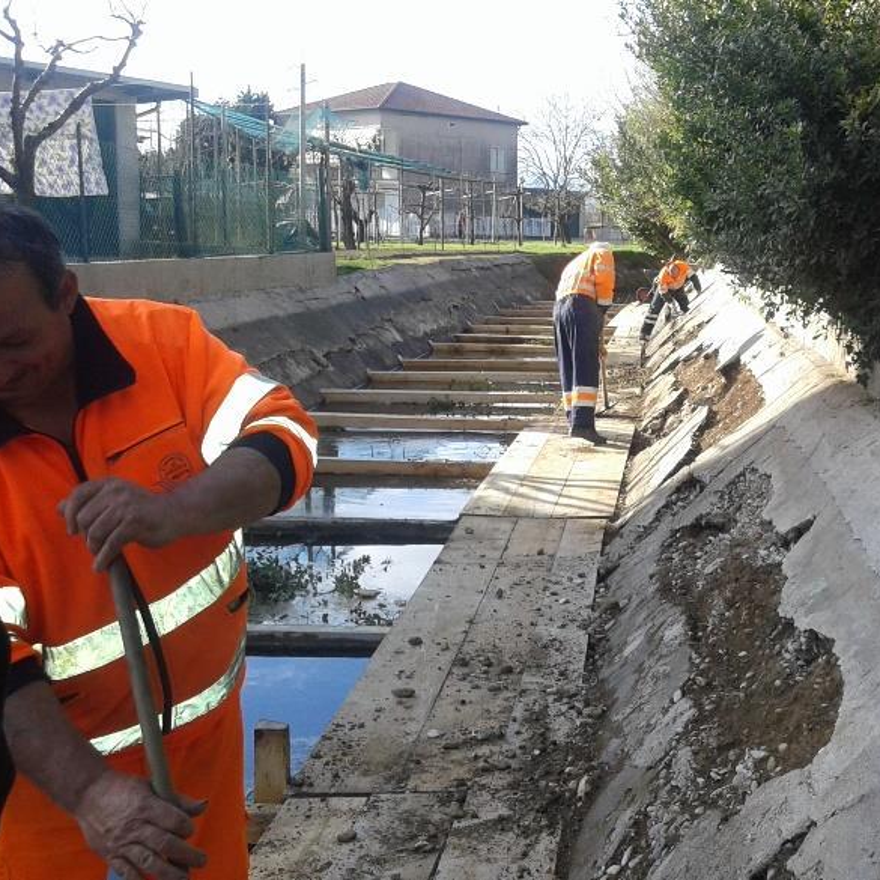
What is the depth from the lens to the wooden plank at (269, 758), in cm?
447.3
